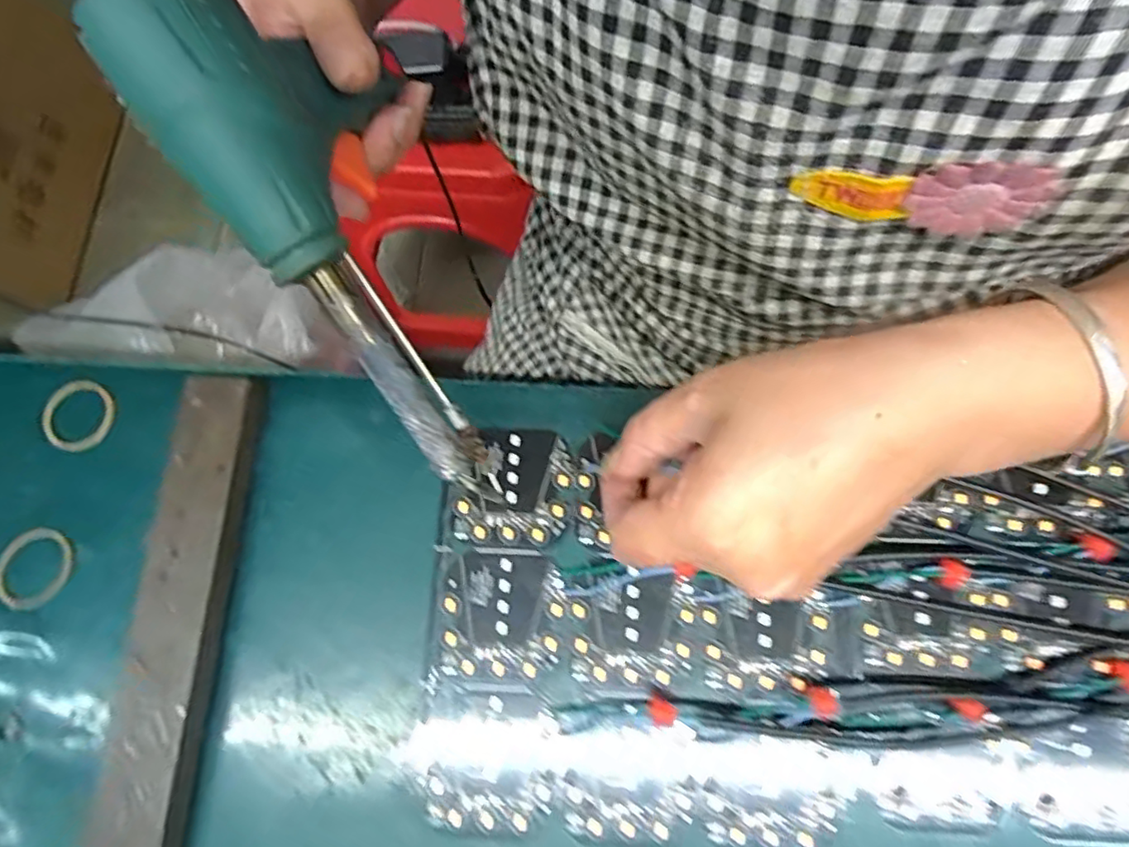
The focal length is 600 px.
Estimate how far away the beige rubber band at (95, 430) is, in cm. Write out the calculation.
Endpoints: (40, 416), (116, 416)
Real size ≈ 3.5 cm
Size in pixels = 116 - 40 = 76 px
Distance from the camera = focal length × real size / size in pixels = 600 × 3.5 / 76 = 27.6 cm
